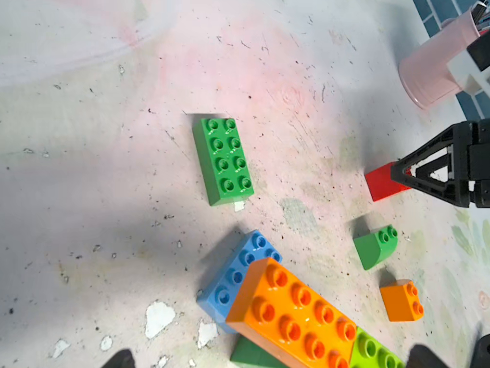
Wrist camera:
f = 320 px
Suppose a pointer is wrongly resting on the orange brick at x=399, y=296 instead of the tall dark green lego brick at x=255, y=360. To fix it, should it slide right or left in the picture?

Left

In a depth map from this camera where larger values mean farther, would the tall dark green lego brick at x=255, y=360 have a larger value than the orange brick at x=399, y=296?

No

If this photo were rotated 90 degrees counterclockwise, would the orange brick at x=399, y=296 end up nearer the top or bottom?

Top

